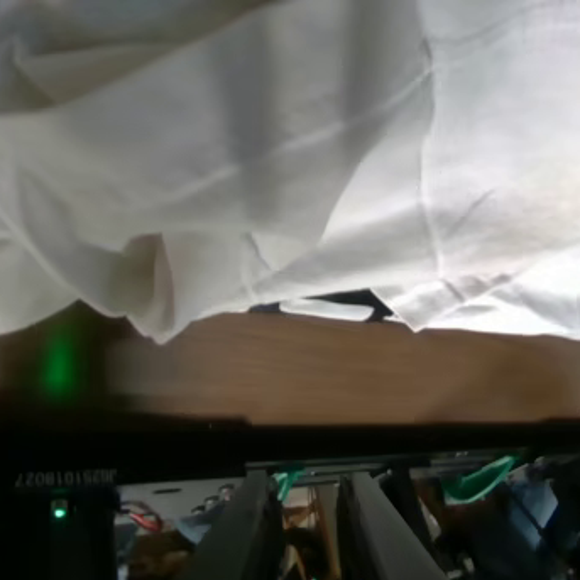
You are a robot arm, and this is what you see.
**Question:** by how far is the white cloth at (180, 161) above or below the gripper axis in the wrist cam image
(A) up: 0.054 meters
(B) down: 0.054 meters
**Answer:** (A) up: 0.054 meters

**Question:** Relative to my gripper, is the white cloth at (180, 161) on the left or the right?
(A) right
(B) left
**Answer:** (B) left

**Question:** Please report the distance between the lens and the white cloth at (180, 161).
(A) 0.090 meters
(B) 0.028 meters
(C) 0.050 meters
(D) 0.015 meters
**Answer:** (A) 0.090 meters

